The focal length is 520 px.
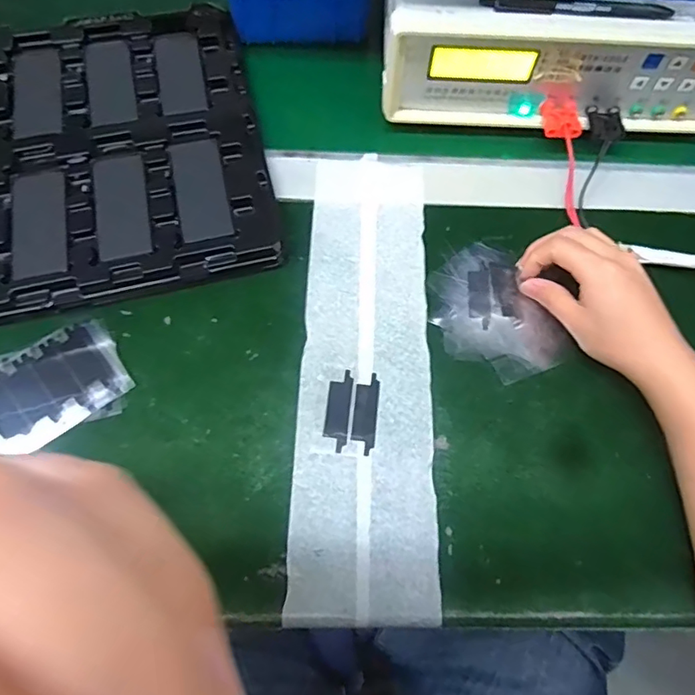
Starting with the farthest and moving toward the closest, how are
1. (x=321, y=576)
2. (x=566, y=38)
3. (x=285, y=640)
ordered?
(x=285, y=640) → (x=566, y=38) → (x=321, y=576)

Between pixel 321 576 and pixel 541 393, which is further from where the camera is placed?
pixel 541 393

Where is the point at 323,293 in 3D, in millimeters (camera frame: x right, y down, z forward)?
(-18, -41, 389)

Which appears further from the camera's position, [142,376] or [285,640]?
[285,640]

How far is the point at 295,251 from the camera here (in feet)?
1.308

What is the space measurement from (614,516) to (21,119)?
529mm

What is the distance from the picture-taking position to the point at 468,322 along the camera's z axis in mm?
381

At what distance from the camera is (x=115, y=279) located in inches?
14.48

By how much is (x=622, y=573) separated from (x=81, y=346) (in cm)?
38.6

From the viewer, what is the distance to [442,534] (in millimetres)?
330

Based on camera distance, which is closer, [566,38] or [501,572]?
[501,572]

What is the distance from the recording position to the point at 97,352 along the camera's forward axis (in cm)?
36.7

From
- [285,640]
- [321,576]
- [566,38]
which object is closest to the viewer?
[321,576]

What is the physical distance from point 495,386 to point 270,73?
15.05 inches

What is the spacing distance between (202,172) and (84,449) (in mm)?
217

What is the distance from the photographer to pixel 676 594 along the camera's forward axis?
314 mm

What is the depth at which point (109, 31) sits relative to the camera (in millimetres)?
456

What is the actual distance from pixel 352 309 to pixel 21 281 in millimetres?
230

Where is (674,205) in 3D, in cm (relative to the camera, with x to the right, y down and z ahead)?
(27.6, -12.1, 42.0)

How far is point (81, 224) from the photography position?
0.385 metres

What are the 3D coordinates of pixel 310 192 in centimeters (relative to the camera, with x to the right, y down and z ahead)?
(-3.0, -12.8, 42.1)

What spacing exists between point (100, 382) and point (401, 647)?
40.1 centimetres

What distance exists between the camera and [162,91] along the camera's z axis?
433mm
